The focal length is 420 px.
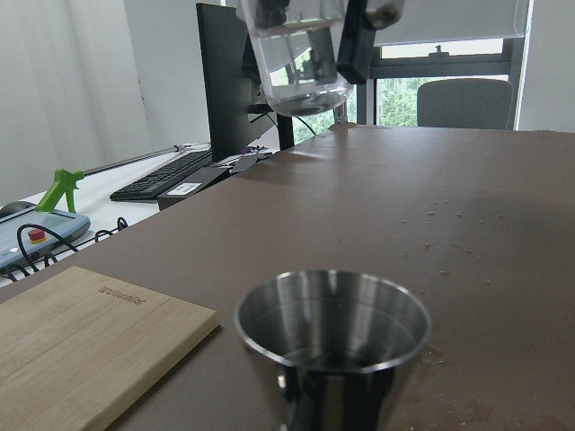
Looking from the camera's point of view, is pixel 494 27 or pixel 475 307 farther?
pixel 494 27

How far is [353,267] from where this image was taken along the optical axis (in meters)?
0.524

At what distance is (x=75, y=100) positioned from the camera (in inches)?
91.58

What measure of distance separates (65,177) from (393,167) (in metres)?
0.769

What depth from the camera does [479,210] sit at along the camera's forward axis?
659mm

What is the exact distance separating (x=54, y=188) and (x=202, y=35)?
1.638 feet

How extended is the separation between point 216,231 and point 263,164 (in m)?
0.371

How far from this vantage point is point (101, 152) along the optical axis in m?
2.422

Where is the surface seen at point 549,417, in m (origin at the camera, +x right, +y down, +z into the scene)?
(0.191, 0.146, 0.304)

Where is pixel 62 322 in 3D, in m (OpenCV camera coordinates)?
(-0.230, 0.107, 0.426)

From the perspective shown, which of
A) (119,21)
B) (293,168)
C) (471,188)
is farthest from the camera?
(119,21)

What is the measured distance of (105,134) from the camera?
2.370 meters

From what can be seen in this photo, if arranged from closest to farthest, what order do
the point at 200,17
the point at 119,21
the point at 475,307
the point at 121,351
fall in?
the point at 121,351 → the point at 475,307 → the point at 200,17 → the point at 119,21

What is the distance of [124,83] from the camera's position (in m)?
2.196

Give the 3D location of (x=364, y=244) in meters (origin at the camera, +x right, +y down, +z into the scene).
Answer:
(0.105, 0.037, 0.576)

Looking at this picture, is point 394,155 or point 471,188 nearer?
point 471,188

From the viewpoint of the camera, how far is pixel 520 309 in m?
0.422

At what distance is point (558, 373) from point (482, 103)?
1.959 metres

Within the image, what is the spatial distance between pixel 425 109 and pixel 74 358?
2103mm

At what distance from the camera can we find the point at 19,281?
1.761ft

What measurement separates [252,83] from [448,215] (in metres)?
0.632

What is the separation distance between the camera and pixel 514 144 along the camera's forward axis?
3.299ft

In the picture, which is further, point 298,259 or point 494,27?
point 494,27
